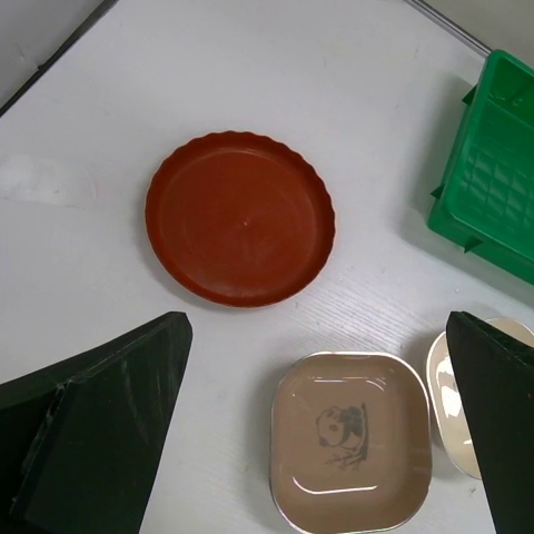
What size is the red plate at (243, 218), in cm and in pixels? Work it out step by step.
Actual size ≈ 17.5 cm
Edges: (145, 219), (335, 219)
Apparent size = 335 − 145 = 190 px
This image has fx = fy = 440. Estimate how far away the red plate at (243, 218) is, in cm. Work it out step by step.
Depth = focal length × actual size ÷ apparent size = 440 × 17.5 ÷ 190 = 40.5 cm
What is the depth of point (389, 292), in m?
0.445
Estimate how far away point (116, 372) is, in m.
0.101
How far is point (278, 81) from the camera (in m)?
0.468
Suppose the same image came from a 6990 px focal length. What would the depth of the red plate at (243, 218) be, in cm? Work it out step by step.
Depth = focal length × actual size ÷ apparent size = 6990 × 17.5 ÷ 190 = 643.8 cm
